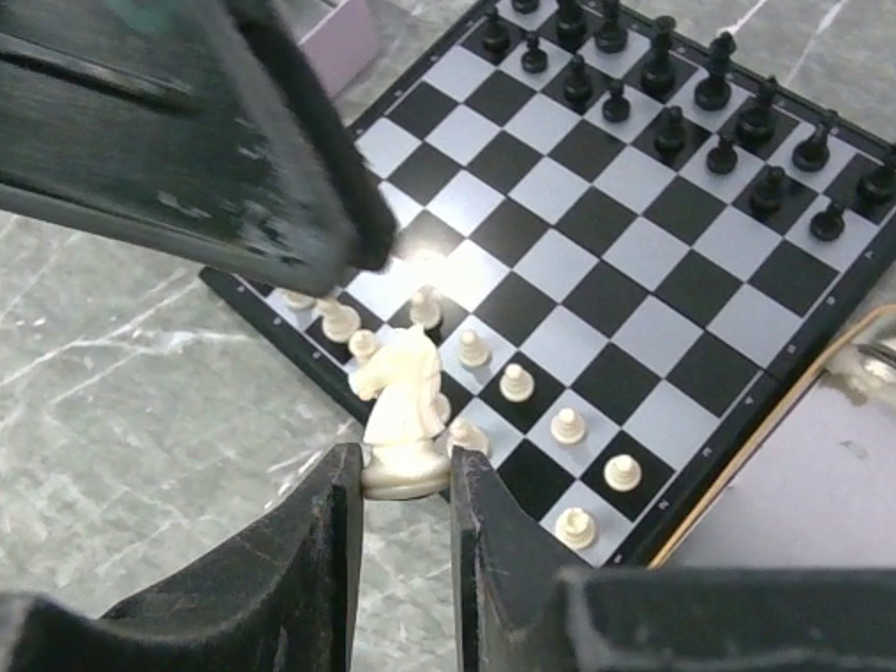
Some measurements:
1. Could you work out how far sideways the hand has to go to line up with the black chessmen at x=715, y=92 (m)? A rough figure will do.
right 0.15
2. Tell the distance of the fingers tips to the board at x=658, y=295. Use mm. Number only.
262
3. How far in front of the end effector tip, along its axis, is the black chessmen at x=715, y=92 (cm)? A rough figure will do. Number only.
29
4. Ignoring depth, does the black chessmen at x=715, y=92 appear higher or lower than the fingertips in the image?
higher
